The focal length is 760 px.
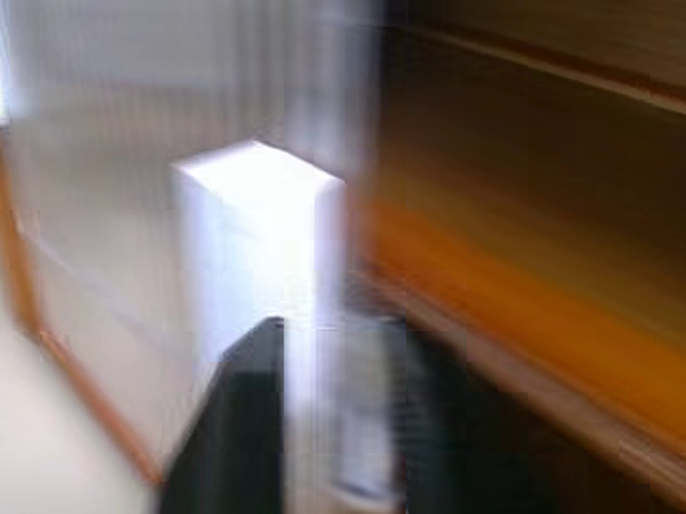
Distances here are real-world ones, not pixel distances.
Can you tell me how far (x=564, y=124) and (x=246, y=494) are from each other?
7.1cm

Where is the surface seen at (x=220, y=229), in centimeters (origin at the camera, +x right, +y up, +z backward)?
(-2.0, 0.4, -12.0)

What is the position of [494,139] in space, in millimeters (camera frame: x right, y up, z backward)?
(24, 18, -123)

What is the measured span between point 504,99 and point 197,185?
51 mm

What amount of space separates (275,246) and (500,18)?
0.05m

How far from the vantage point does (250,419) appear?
9.1 centimetres

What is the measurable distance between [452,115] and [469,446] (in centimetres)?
5.9

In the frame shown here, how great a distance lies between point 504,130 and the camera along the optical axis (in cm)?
12.1

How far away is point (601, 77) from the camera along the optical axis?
0.357 ft

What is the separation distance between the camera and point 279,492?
0.271 feet

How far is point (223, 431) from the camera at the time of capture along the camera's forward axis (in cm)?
9.0

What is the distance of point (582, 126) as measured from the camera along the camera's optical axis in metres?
0.11

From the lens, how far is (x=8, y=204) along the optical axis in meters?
0.33

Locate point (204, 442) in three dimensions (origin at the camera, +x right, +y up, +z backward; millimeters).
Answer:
(-17, -23, -89)

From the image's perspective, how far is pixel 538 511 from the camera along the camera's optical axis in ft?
0.27

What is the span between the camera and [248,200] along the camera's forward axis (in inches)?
4.79
